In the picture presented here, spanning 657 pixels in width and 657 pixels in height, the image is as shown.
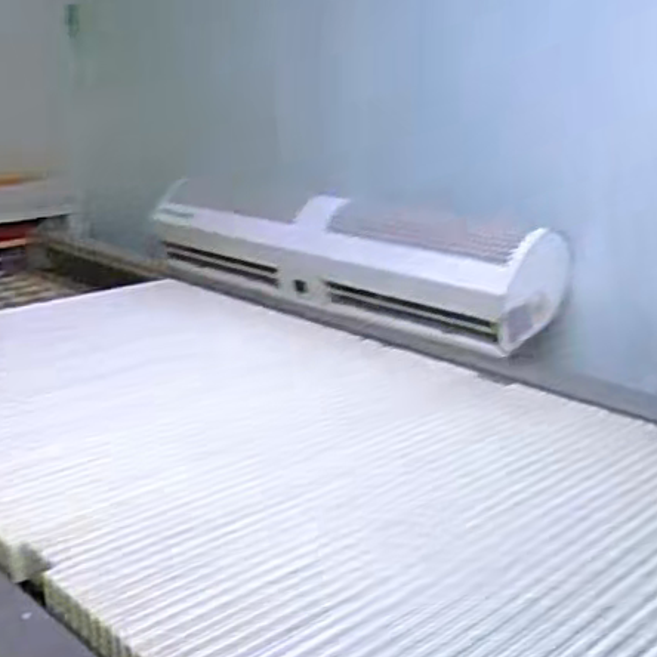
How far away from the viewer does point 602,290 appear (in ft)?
4.814

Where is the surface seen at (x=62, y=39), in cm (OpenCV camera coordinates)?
(-76.9, -83.8, 259.5)

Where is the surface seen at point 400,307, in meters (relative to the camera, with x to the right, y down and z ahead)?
(0.124, -0.037, 1.576)

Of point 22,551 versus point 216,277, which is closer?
point 22,551

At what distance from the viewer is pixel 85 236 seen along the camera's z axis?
8.033 feet

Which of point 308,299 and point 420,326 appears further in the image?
point 308,299

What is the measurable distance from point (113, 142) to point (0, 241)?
0.436 m

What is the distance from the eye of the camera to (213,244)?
1855mm

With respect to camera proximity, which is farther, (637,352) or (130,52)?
(130,52)

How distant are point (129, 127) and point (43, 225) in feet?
1.278

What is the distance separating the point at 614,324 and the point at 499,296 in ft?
0.679

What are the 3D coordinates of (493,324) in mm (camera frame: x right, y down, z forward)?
(254, -6, 1402)

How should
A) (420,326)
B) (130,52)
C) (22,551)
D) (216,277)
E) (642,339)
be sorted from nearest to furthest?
(22,551)
(642,339)
(420,326)
(216,277)
(130,52)

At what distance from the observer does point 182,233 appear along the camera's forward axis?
1928mm

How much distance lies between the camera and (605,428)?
3.965 ft

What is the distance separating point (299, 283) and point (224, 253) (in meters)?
0.201

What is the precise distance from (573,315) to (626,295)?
9.6 centimetres

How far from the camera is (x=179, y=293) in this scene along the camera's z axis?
2.112 metres

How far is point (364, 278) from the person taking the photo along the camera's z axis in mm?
1620

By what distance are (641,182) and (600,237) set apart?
0.128m

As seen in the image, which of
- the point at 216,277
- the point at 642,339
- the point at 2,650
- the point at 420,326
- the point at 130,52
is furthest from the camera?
the point at 130,52

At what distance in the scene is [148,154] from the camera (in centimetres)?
264.1

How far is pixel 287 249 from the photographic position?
5.714ft
